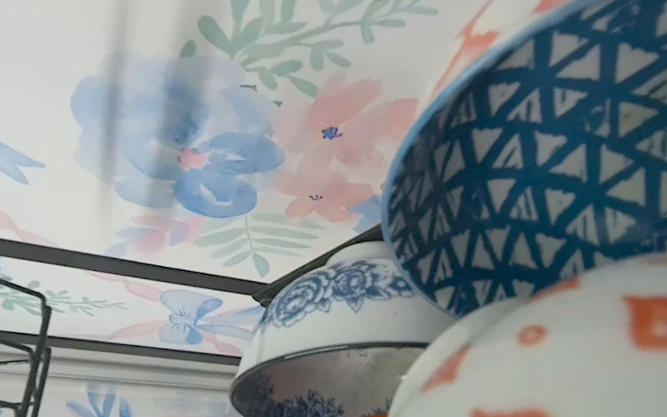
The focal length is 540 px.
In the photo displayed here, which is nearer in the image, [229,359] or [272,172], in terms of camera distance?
[272,172]

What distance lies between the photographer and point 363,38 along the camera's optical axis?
29.5 centimetres

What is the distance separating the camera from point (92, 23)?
0.943 feet

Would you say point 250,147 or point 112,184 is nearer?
point 250,147

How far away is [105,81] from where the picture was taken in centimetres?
31.7

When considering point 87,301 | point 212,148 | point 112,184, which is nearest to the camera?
point 212,148

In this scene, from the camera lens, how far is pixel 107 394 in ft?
2.143

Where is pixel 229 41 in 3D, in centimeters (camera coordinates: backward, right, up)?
(-29.6, -5.7, 8.4)

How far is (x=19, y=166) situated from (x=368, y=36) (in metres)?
0.257

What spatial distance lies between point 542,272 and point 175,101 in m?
0.245

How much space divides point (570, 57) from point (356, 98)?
195 millimetres

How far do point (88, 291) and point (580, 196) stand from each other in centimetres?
49.2

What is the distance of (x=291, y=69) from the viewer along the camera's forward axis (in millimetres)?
312

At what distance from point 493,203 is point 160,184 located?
291 mm

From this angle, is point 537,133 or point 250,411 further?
point 250,411

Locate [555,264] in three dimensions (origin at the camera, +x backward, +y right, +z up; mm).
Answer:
(-165, 69, -17)

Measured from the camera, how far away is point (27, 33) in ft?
0.958

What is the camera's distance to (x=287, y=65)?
1.015ft

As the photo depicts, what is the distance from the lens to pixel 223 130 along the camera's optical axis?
35.1 cm

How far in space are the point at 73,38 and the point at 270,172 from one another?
0.473 ft

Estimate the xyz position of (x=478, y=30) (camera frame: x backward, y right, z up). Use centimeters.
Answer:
(-9.8, 2.6, 3.0)

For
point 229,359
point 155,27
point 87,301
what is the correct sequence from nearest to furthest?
1. point 155,27
2. point 87,301
3. point 229,359

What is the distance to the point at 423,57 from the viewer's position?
30.5 centimetres
